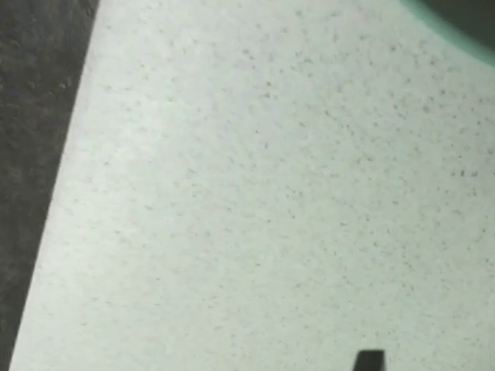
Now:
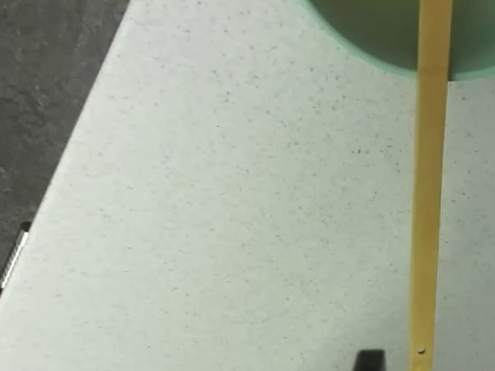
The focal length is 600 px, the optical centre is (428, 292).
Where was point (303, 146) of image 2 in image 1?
[379, 162]
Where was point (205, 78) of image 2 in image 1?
[234, 61]
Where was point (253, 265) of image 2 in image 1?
[313, 310]
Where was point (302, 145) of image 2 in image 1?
[378, 161]
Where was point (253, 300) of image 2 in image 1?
[314, 348]
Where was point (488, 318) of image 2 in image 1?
out of view
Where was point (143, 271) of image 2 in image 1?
[176, 306]
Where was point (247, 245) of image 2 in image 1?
[305, 285]
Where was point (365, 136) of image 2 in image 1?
[472, 151]
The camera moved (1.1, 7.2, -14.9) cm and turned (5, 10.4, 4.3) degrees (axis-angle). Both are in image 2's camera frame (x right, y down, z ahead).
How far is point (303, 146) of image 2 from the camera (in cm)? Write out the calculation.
In image 1: (379, 162)
Lens distortion: small
Corrected for the turn = (379, 162) rotated by (-5, -10.4, -4.3) degrees = (260, 221)
Disparity in y = 221 - 146 = 75 px
Pixels from centre = 221 - 292 = -71 px
Depth = (focal length * move down - pixels from centre * move ahead) / disparity = (600 * 7.2 - (-71) * (-14.9)) / 75 = (4320 - 1057.9) / 75 = 3262.1 / 75 = 43.5 cm
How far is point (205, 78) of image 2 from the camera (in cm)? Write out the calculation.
In image 1: (234, 61)
Lens distortion: small
Corrected for the turn = (234, 61) rotated by (-5, -10.4, -4.3) degrees = (96, 123)
Disparity in x = 96 - 205 = -109 px
Pixels from centre = 96 - 428 = -332 px
Depth = (focal length * move right - pixels from centre * move ahead) / disparity = (600 * 1.1 - (-332) * (-14.9)) / (-109) = (660 - 4946.8) / (-109) = -4286.8 / (-109) = 39.3 cm
